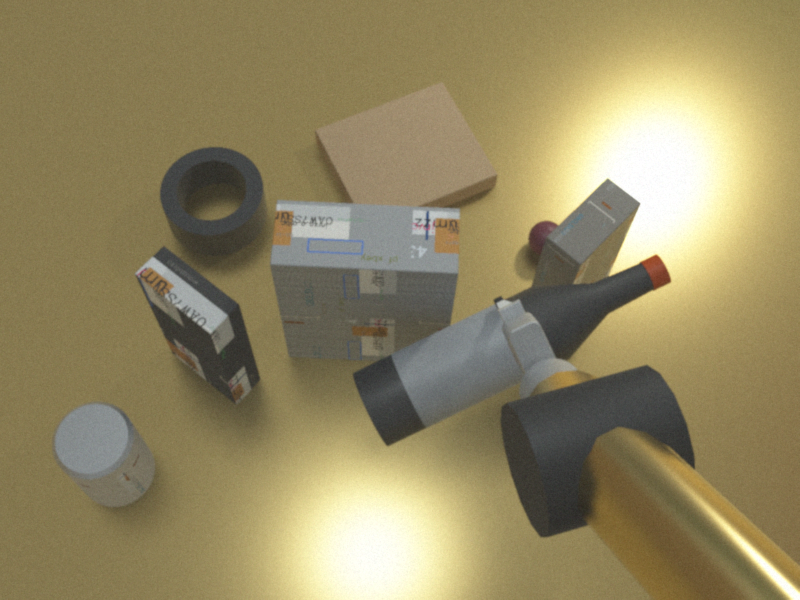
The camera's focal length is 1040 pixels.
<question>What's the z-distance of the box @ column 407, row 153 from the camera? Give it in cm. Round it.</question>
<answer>Maybe 118 cm.</answer>
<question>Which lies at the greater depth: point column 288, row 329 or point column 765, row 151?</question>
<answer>Point column 765, row 151 is further.</answer>
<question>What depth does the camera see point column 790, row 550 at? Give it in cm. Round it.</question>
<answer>That's 102 cm.</answer>
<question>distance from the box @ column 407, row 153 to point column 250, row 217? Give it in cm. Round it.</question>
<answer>Roughly 20 cm.</answer>
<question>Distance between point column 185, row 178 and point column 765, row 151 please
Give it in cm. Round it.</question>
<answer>68 cm or so.</answer>
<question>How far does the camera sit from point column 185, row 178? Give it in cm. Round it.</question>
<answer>I'd say 115 cm.</answer>
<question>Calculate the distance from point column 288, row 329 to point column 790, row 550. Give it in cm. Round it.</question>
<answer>Best guess: 54 cm.</answer>
